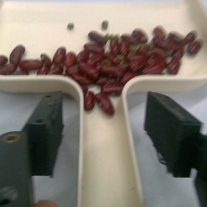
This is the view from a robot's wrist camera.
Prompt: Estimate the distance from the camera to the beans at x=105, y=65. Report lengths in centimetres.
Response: That's 11.9 centimeters.

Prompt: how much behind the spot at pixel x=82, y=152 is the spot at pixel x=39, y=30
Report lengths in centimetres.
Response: About 6.2 centimeters further away.

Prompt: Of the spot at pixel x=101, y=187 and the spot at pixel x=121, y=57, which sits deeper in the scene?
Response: It's the spot at pixel x=121, y=57.

